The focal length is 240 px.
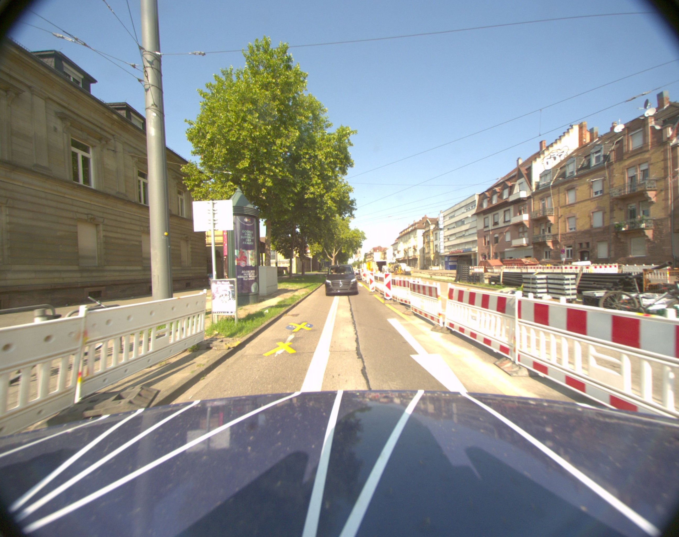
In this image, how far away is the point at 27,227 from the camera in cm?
920

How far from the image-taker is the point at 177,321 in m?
3.89

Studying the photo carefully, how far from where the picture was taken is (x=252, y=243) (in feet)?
35.5

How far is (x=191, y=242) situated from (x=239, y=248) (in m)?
11.6

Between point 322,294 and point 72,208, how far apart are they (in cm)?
1277

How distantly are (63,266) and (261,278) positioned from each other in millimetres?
8180

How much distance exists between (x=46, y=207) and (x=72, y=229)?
1.20m

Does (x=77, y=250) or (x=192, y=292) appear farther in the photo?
(x=192, y=292)

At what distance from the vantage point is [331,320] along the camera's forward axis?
7.95m

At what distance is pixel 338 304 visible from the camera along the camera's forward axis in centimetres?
1116

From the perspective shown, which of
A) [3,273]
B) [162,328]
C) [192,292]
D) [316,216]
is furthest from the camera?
[316,216]

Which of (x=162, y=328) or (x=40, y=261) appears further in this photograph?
(x=40, y=261)

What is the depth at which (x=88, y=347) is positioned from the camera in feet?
8.46

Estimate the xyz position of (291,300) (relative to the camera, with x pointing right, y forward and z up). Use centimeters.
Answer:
(-248, 1197, -149)

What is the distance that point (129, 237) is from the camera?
44.6ft

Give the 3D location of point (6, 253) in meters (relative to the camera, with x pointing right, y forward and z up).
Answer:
(-12.12, 8.65, 0.65)

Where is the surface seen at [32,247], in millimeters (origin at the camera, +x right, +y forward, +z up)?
(-12049, 9310, 914)

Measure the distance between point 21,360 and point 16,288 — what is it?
11.6m

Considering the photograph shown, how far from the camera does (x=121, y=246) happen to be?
42.9 ft

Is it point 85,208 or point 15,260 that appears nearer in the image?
point 15,260

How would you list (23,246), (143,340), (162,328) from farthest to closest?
(23,246), (162,328), (143,340)

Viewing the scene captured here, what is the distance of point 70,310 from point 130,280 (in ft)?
13.0

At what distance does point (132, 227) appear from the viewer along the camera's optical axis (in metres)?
13.7
